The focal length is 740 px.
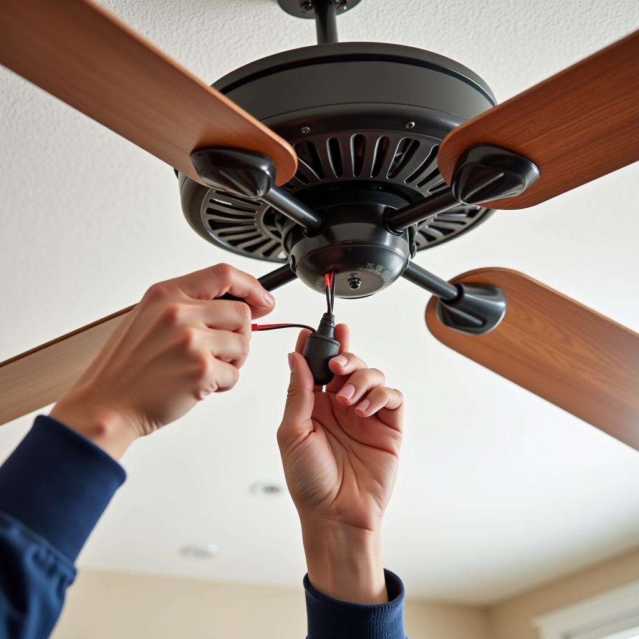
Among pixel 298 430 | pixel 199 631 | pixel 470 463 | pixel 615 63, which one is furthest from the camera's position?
pixel 199 631

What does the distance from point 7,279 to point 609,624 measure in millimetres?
2656

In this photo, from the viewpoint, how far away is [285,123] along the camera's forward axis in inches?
23.9

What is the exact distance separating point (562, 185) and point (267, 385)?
123 cm

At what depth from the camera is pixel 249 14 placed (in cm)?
89

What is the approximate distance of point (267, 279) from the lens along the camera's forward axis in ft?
2.39

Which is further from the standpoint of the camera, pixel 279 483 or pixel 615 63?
pixel 279 483

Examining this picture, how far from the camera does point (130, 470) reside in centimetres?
214

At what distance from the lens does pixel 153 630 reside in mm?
2912

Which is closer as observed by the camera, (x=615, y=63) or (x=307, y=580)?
(x=615, y=63)

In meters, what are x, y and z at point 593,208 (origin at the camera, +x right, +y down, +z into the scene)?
(0.47, -0.19, 1.28)

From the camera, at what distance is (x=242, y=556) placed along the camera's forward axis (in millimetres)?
2812

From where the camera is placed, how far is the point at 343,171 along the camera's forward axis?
2.15 feet

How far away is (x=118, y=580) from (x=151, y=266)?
201cm

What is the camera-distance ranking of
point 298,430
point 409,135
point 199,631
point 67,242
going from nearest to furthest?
1. point 409,135
2. point 298,430
3. point 67,242
4. point 199,631

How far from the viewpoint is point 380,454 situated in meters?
0.82

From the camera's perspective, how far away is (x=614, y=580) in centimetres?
294

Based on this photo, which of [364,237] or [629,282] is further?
[629,282]

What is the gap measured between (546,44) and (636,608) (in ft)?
8.41

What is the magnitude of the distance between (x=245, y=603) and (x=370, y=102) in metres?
2.85

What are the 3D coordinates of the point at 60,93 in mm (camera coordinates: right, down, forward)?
(-169, -148, 484)

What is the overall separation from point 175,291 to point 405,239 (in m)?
0.26

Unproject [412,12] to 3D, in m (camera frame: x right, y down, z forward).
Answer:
(0.11, -0.37, 0.90)
